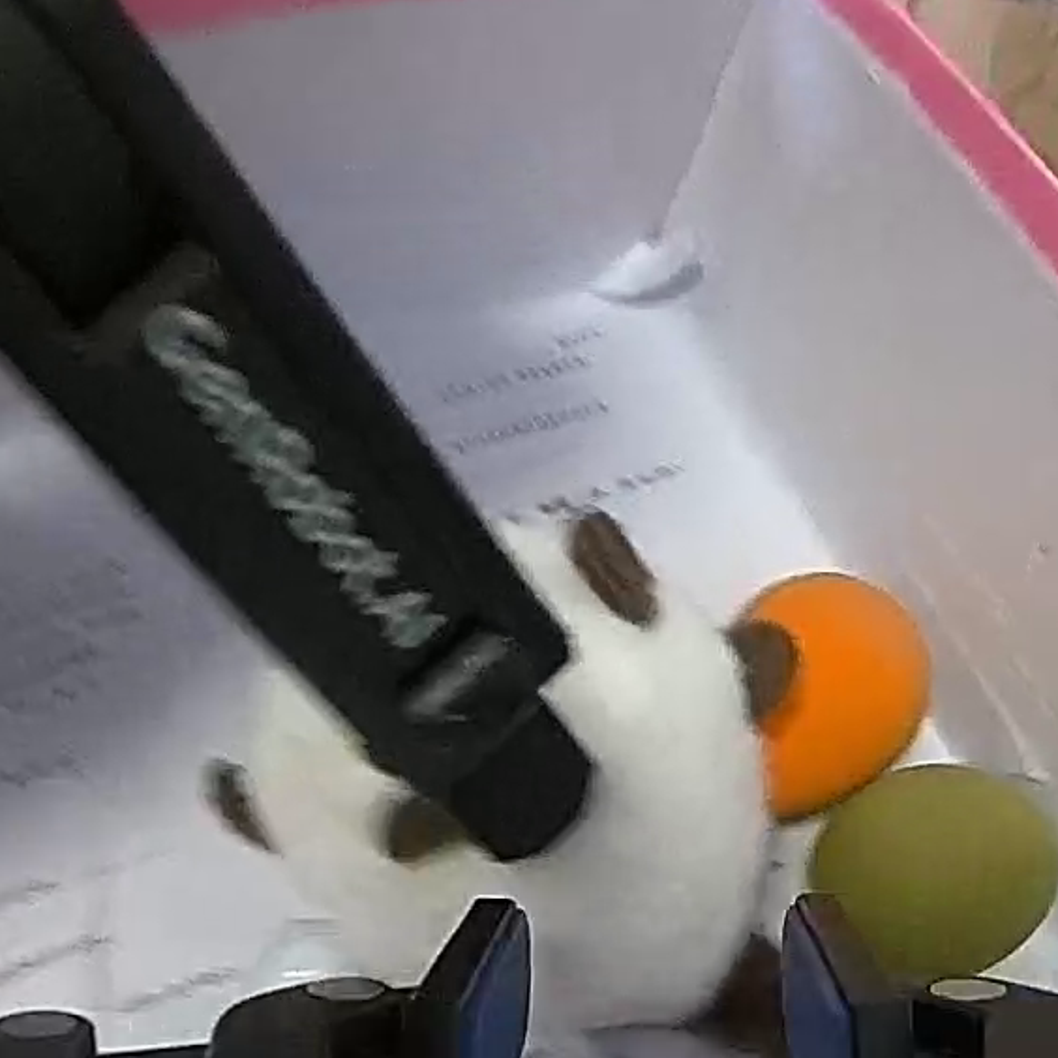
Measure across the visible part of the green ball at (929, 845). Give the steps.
Real span ≈ 3.9 cm
Edge pixels: (873, 782), (1020, 946)
Span in the image = √((1020 - 873)² + (946 - 782)²) = 220 px
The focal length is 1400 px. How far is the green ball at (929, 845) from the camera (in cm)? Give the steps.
Depth = focal length × real span / span in the image = 1400 × 3.9 / 220 = 24.8 cm
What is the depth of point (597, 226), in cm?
30.6
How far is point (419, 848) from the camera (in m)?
0.18
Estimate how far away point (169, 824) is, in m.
0.24
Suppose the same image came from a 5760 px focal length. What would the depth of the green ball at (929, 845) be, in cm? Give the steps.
Depth = focal length × real span / span in the image = 5760 × 3.9 / 220 = 102.1 cm
